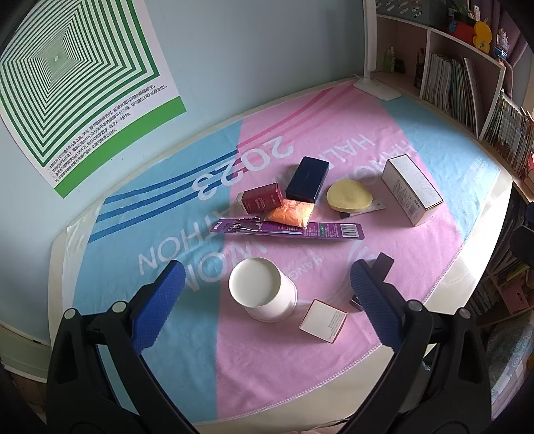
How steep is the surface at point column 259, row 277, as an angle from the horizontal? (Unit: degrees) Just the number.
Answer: 1
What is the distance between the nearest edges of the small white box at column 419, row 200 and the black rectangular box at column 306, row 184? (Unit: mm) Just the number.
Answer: 97
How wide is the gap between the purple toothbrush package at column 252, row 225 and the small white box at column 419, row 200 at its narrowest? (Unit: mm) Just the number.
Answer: 81
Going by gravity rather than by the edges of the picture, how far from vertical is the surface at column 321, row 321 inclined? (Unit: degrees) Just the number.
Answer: 90
